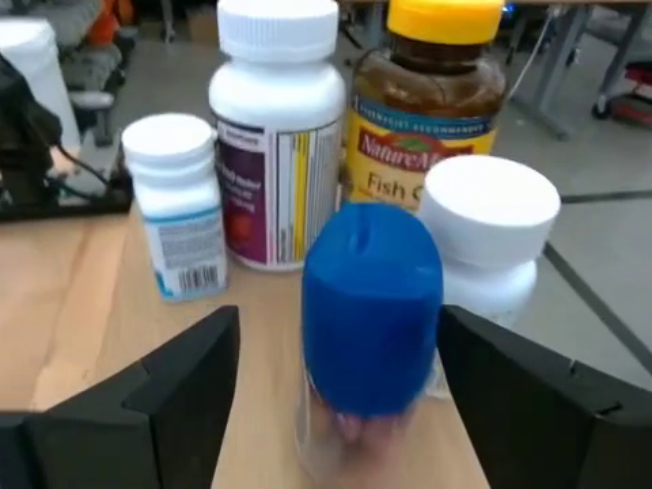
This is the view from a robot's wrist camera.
Estimate the distance from the camera to the low white jar @ x=486, y=223. Reply in plain English.
Answer: Roughly 139 millimetres.
Estimate the distance from the camera to the surface at x=38, y=109. Reply in plain English.
Answer: Roughly 440 millimetres.
Estimate the distance from the camera to the blue-capped bottle @ x=372, y=306. Reply in plain English.
Answer: Roughly 111 millimetres.
